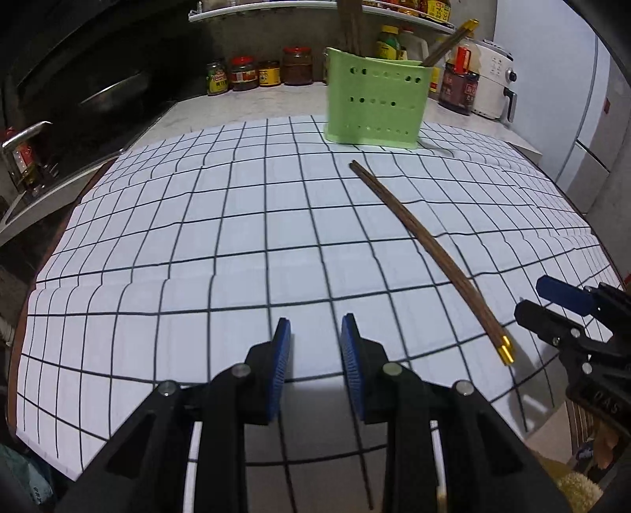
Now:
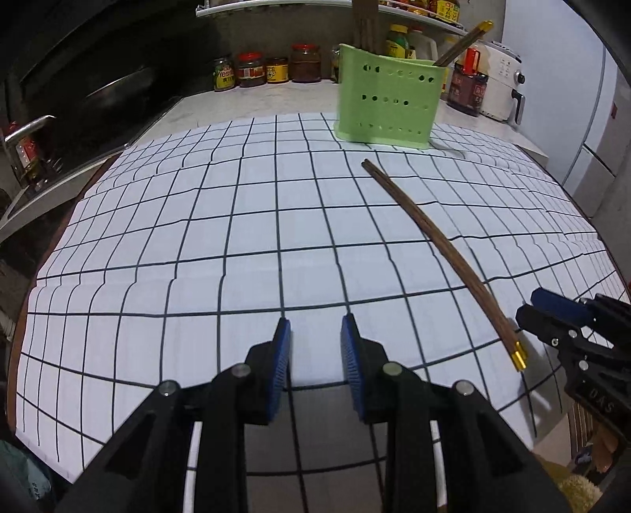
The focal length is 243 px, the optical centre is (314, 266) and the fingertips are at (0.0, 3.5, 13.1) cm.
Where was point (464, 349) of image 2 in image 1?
[448, 344]
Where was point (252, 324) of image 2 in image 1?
[241, 320]
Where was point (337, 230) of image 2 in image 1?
[323, 230]
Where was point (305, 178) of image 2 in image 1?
[293, 180]
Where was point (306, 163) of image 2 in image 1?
[294, 166]
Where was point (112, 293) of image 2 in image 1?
[109, 293]
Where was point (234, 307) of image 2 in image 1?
[224, 305]
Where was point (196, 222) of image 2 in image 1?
[188, 225]
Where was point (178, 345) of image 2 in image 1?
[171, 341]
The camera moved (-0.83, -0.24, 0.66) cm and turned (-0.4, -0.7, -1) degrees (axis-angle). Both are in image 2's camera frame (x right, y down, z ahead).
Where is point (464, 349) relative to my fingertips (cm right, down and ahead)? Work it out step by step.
Same point in image 1: (448, 344)
Lens distortion: too large to triangulate
Depth by eye ≈ 13.0 cm
Right of the camera ≈ 9.8 cm
Down from the camera ≈ 5.5 cm
From the fingertips = (right, down, depth) - fingertips = (9.8, 5.5, 13.0) - (0.0, 3.5, 13.1) = (9.8, 2.0, -0.1) cm
Would the fingertips close on that exact spot? no
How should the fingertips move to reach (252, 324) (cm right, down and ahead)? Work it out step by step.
Same point in image 1: (241, 320)
Lens distortion: small
Corrected for the turn = (241, 320) rotated by (0.4, 0.7, 1) degrees = (243, 317)
Parallax in x = 243 - 252 = -9 px, too small to triangulate
Depth by eye ≈ 13.9 cm
Right of the camera ≈ -3.7 cm
Down from the camera ≈ 3.5 cm
From the fingertips = (right, down, depth) - fingertips = (-3.7, 3.5, 13.9) - (0.0, 3.5, 13.1) = (-3.7, 0.0, 0.8) cm
Would the fingertips close on that exact spot? maybe
